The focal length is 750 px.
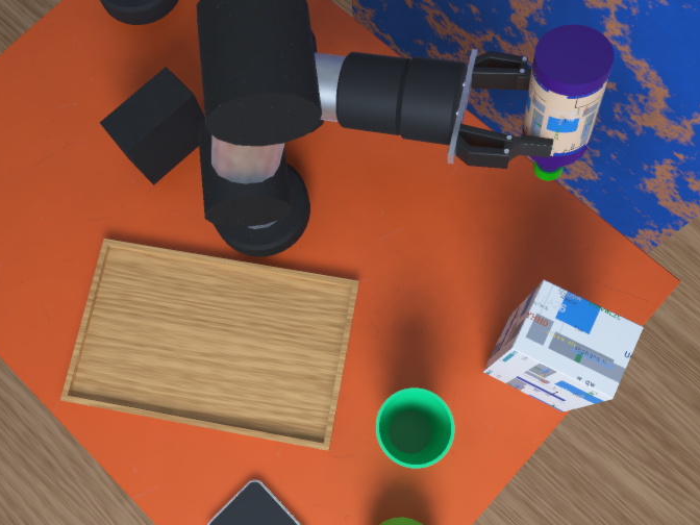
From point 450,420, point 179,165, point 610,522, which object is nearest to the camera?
point 450,420

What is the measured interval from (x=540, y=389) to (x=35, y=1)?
1.731 m

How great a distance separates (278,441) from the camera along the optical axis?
77.9 cm

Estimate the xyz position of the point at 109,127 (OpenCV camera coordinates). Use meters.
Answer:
(-0.250, -0.141, 0.780)

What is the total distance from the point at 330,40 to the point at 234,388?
0.429 m

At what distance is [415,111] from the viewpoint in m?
0.703

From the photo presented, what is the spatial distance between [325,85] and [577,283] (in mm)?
348

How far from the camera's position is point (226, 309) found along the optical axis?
82.5cm

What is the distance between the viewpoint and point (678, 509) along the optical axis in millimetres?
1555

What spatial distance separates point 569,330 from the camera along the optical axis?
2.099ft

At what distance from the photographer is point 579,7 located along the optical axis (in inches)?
42.55

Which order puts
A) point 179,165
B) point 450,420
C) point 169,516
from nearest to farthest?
point 450,420 < point 169,516 < point 179,165

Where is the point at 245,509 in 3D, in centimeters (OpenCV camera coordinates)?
(-10.7, 25.3, 76.5)

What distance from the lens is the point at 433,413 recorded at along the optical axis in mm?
743

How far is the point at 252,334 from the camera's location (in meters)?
0.817

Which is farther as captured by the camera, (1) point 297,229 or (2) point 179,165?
(2) point 179,165

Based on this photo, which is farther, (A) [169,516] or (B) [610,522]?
(B) [610,522]

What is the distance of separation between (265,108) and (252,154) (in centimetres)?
10.7

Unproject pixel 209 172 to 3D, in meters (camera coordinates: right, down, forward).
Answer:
(-0.131, -0.084, 0.700)

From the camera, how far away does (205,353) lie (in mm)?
813

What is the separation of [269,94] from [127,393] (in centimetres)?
43.6

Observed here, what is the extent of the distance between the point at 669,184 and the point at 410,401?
745mm
